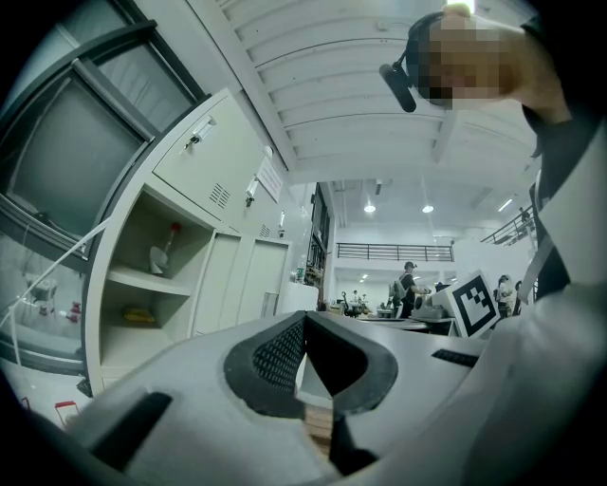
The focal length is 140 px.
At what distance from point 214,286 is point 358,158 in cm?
197.0

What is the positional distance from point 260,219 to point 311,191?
2.464 meters

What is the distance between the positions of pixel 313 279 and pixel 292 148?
2.375m

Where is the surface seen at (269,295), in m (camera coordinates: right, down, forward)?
(-0.091, 0.151, 0.371)

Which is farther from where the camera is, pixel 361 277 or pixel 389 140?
pixel 361 277

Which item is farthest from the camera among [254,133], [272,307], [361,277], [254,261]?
[361,277]

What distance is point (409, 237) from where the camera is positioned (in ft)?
11.523

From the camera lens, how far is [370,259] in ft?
12.177

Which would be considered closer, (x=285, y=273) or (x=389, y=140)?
(x=285, y=273)

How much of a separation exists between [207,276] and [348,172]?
5.883 ft

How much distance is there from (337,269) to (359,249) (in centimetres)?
85.2

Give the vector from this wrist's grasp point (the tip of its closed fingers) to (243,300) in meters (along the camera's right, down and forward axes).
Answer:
(-0.181, 0.120, 0.269)

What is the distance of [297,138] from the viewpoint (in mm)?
1556

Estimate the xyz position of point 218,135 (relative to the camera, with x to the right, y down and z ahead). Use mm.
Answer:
(-284, -354, 376)

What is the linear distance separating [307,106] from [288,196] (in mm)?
1157

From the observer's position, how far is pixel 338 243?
4.061 meters

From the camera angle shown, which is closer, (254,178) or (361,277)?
(254,178)

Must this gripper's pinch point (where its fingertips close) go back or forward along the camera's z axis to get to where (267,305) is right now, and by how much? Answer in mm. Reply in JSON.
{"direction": "forward", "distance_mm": 254}

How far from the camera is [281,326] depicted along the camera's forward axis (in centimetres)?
8.3

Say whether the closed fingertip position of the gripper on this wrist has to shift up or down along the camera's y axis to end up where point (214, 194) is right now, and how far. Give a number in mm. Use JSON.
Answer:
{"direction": "up", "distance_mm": 201}

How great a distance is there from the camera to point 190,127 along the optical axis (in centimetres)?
27.9

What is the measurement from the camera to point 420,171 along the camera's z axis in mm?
1416

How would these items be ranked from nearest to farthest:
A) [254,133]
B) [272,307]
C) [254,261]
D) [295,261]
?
[272,307]
[254,261]
[254,133]
[295,261]

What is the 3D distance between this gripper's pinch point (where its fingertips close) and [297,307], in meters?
0.990

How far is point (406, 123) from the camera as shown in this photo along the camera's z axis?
3.524 feet

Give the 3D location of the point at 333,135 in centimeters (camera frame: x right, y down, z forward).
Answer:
(35.4, -123.6, 144.5)

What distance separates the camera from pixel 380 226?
3.822 m
